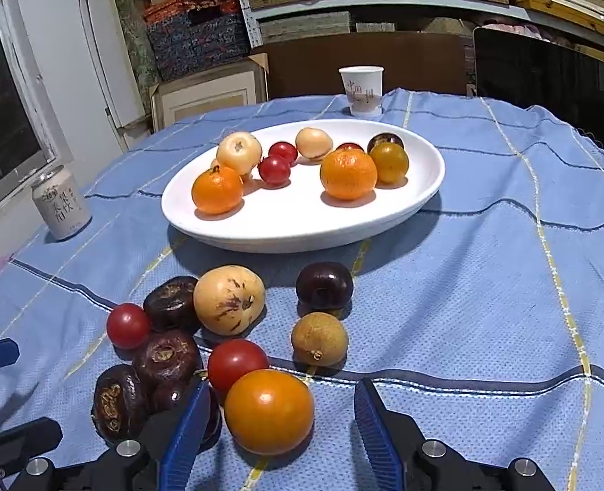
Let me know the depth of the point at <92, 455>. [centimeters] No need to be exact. Depth: 13 cm.
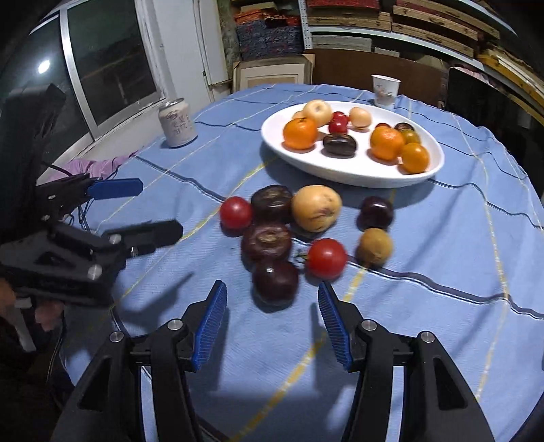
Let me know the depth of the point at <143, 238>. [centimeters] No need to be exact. Depth: 10 cm.
